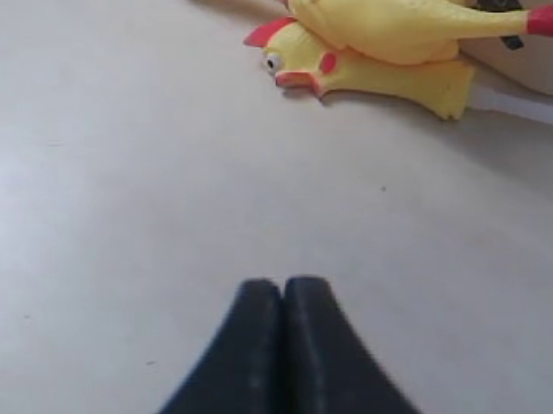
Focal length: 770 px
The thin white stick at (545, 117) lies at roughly 0.515 meters from the camera.
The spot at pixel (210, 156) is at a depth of 0.516 meters.
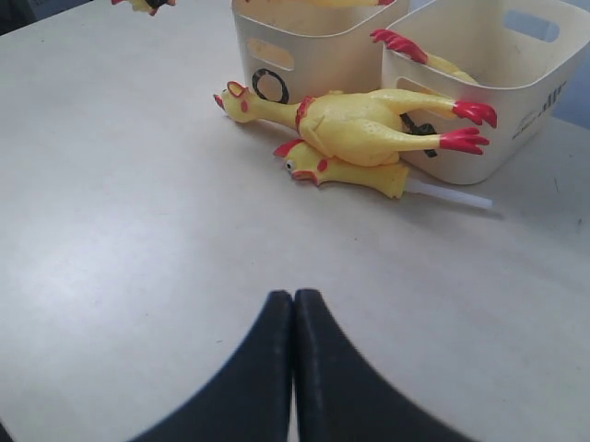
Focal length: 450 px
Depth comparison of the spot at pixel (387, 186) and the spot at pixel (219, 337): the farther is the spot at pixel (387, 186).
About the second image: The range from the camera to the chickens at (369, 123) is 0.481 meters.
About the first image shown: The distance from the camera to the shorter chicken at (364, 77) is 0.533 meters.
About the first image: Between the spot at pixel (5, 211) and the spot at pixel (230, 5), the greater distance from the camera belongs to the spot at pixel (230, 5).
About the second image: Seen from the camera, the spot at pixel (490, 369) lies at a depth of 0.392 meters.
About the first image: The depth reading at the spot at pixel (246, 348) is 0.095 meters.
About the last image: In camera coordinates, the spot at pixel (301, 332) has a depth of 0.093 meters.
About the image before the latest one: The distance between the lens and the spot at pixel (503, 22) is 0.429 meters.
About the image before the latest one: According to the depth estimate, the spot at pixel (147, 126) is 0.534 meters from the camera.
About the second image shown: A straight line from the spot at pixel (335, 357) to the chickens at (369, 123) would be 0.420 meters long.
